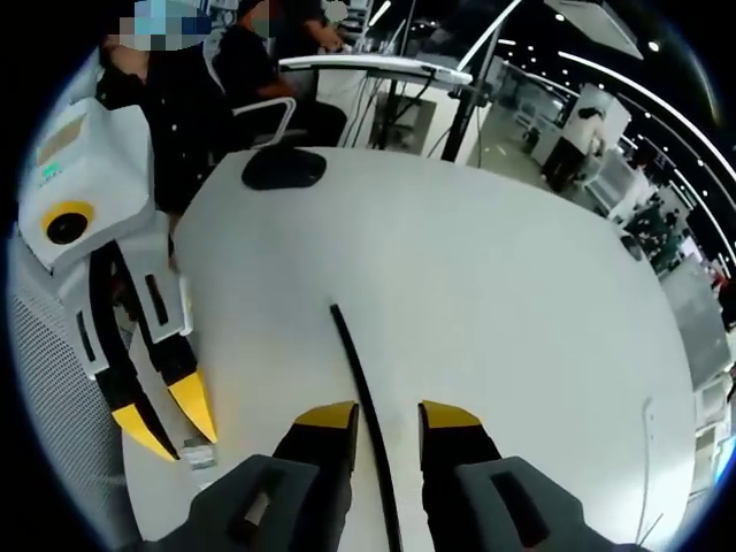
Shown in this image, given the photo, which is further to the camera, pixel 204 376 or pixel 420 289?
pixel 420 289

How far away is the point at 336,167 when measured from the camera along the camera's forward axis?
0.281 m

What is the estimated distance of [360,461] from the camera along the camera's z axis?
118 mm

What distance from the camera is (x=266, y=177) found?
0.222m

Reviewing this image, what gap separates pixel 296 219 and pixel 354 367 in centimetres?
14.9

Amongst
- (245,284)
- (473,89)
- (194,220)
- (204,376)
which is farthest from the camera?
(473,89)

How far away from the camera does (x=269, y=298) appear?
0.167 metres

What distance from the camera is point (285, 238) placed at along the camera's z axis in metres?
0.202

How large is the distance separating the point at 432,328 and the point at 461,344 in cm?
2.6

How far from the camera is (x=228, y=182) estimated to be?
23.8cm

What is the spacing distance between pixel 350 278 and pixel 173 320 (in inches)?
5.16

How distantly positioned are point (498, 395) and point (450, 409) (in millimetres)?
97

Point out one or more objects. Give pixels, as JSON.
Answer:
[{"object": "cable", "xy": [351, 351]}]

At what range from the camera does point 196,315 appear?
14.6cm

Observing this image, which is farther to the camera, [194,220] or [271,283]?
[194,220]

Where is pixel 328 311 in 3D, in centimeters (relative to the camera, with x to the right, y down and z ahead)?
(-3.6, 1.8, 17.1)

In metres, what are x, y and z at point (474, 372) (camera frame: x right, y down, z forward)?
(0.070, 0.064, 0.163)

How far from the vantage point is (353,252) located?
0.673ft
